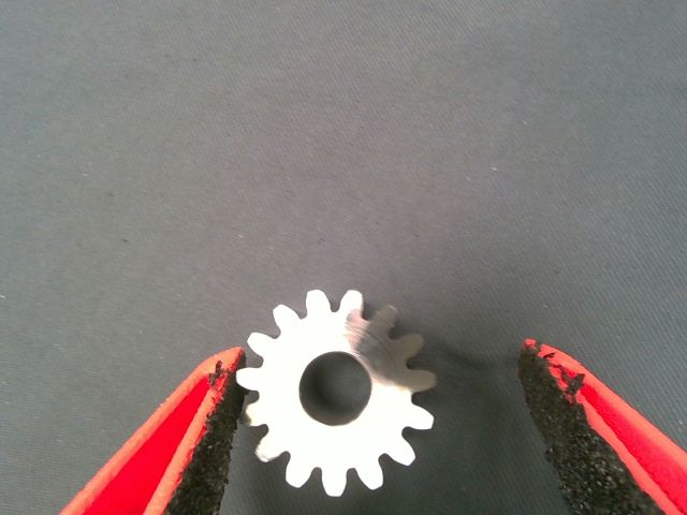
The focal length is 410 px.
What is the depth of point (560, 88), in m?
0.12
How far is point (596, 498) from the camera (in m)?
0.07
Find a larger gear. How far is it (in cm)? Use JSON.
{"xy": [354, 444], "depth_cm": 8.3}
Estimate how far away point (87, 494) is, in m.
0.06
